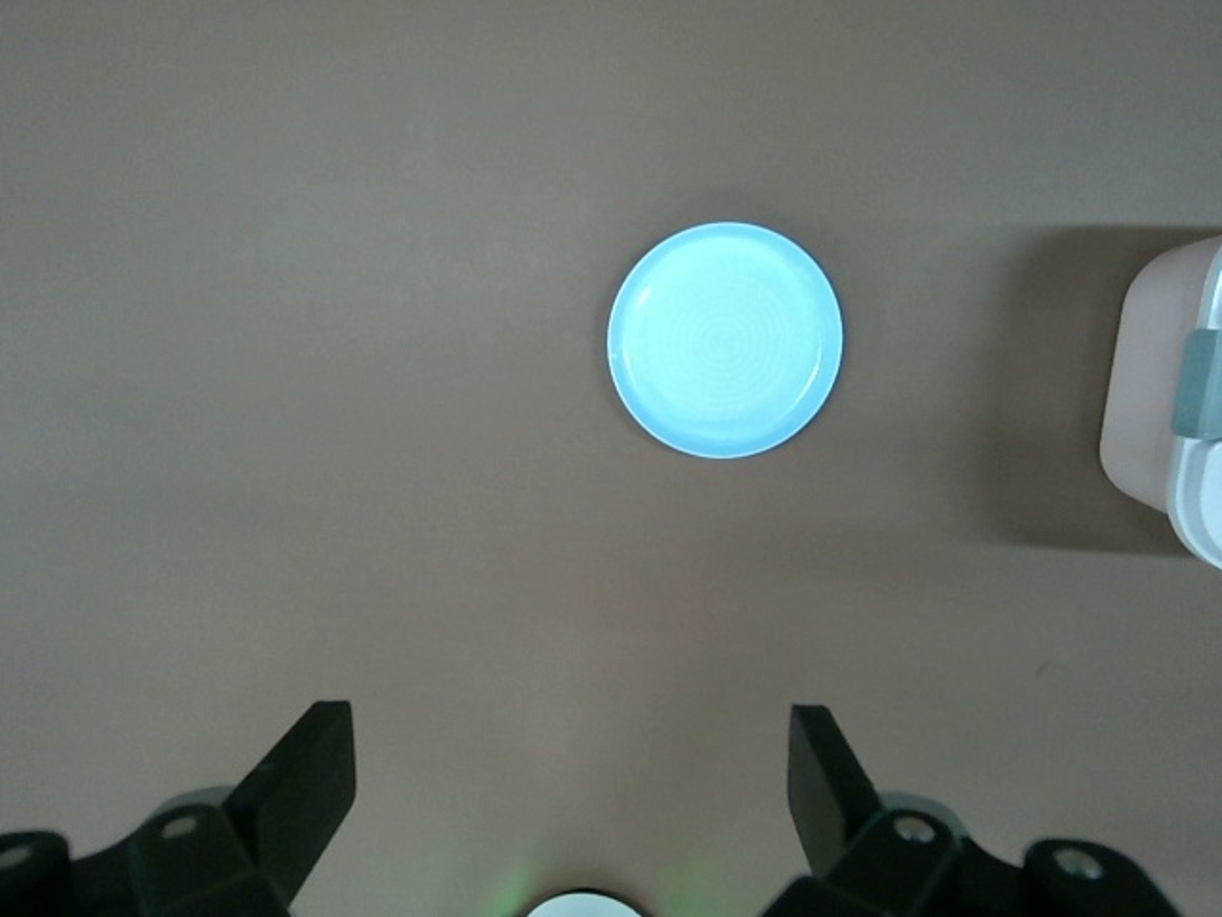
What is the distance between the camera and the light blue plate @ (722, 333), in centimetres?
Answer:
60.1 centimetres.
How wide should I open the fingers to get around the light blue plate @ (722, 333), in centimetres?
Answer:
18.6 centimetres.
